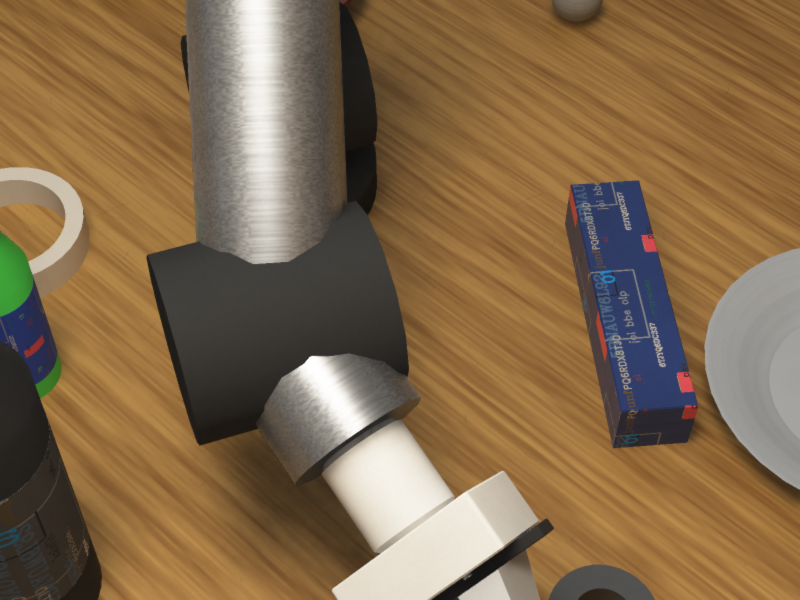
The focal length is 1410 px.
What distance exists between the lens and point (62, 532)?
70.6 cm

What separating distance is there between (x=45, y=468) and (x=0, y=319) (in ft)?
0.51

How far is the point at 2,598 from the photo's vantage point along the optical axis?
2.337 ft

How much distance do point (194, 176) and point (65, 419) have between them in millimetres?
254

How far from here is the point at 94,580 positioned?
76.9 cm

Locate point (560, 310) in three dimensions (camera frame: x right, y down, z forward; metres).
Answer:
(0.103, 0.007, 0.904)

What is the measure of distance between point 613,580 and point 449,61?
1.445 ft

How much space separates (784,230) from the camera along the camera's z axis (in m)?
0.95

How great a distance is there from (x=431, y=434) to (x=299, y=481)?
204 millimetres

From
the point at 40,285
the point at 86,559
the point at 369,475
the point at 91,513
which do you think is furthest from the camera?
the point at 40,285

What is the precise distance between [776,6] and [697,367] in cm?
35.6

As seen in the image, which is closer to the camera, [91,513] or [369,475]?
[369,475]

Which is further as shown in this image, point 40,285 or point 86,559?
point 40,285

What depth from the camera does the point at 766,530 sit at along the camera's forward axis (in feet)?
2.65

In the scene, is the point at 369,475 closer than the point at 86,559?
Yes

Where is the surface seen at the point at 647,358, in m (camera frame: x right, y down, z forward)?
(0.146, 0.035, 0.831)

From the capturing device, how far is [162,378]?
871mm

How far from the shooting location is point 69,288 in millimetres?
915

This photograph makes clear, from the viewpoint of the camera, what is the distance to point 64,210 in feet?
3.06

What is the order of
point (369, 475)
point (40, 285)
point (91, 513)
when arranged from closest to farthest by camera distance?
point (369, 475)
point (91, 513)
point (40, 285)

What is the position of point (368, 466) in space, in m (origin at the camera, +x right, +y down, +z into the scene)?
(-0.014, 0.075, 0.636)

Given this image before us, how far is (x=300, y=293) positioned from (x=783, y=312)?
0.39 metres

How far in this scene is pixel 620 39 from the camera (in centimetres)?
106.2
